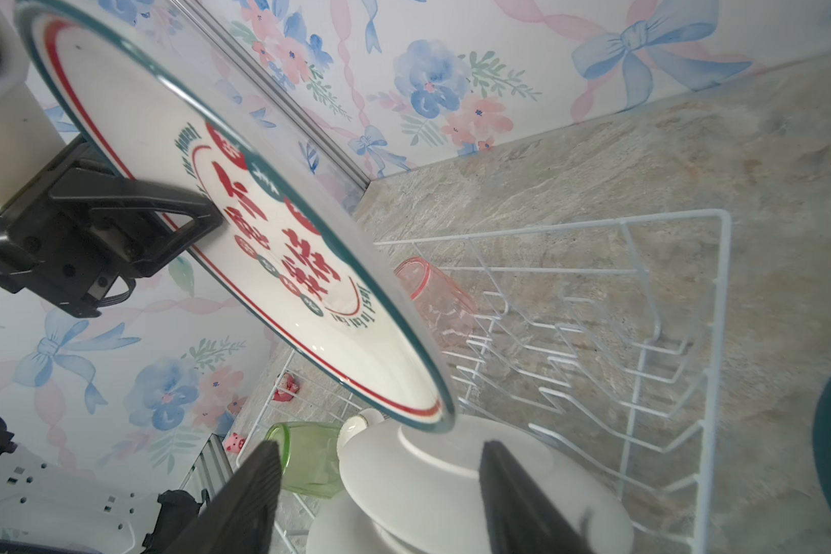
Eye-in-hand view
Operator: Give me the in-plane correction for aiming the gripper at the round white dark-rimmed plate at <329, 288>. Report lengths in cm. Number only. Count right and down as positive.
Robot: (-2.1, -0.7)
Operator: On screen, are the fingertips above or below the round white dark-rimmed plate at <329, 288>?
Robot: below
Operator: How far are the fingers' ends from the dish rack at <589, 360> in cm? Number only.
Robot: 30.9
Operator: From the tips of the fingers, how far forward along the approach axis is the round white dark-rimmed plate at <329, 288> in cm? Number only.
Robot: 7.5
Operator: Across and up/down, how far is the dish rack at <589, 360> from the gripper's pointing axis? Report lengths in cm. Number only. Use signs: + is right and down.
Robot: (20.4, 13.6)
